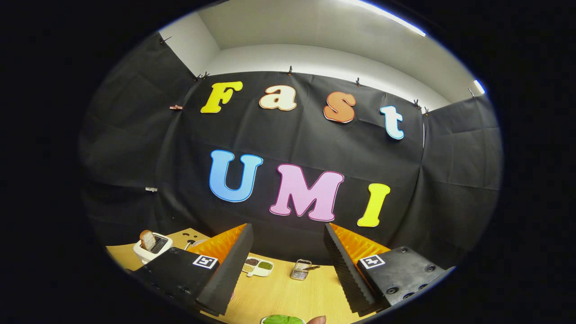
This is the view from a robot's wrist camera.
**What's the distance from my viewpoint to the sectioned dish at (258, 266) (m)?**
I'd estimate 0.557 metres.

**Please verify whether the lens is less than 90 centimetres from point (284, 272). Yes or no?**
Yes

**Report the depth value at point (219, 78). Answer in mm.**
906 millimetres from the camera.

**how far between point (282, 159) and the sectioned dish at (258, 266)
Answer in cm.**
About 64.7 centimetres, straight-line.

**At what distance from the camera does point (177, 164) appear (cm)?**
Looks like 83.3 centimetres.

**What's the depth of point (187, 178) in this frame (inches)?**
Estimated at 32.0 inches.

